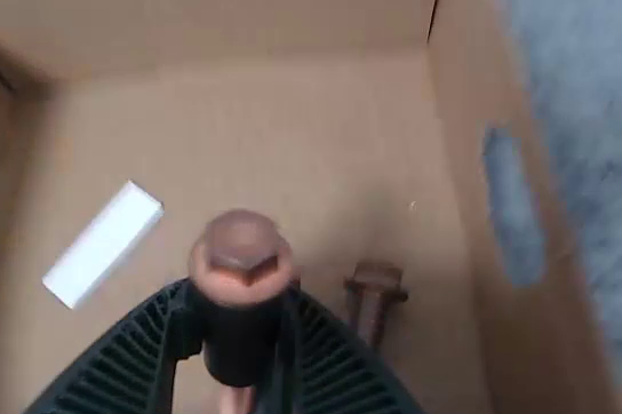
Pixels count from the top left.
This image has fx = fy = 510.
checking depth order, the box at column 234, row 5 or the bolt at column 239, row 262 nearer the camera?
bolt

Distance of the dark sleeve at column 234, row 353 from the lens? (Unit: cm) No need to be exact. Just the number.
12

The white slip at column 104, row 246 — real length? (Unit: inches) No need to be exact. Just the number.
2

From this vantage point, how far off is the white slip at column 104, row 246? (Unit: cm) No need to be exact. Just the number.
20

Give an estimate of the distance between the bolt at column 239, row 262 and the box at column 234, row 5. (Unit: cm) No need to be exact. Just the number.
13

